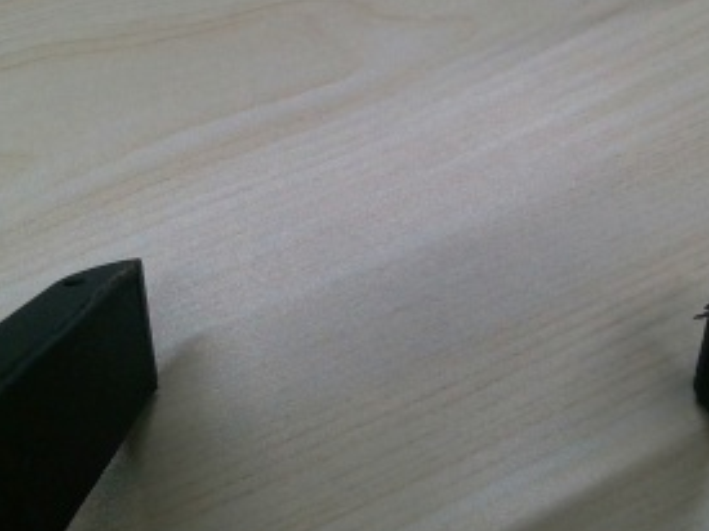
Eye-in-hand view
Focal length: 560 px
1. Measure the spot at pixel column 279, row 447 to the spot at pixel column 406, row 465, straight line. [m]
about 0.021 meters
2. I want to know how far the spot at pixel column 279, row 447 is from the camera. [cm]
about 9.2 centimeters
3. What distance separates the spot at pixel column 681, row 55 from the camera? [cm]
about 12.6 centimeters
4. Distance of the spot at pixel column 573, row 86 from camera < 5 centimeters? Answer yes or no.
no
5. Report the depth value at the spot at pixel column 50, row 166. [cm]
about 11.8 centimeters
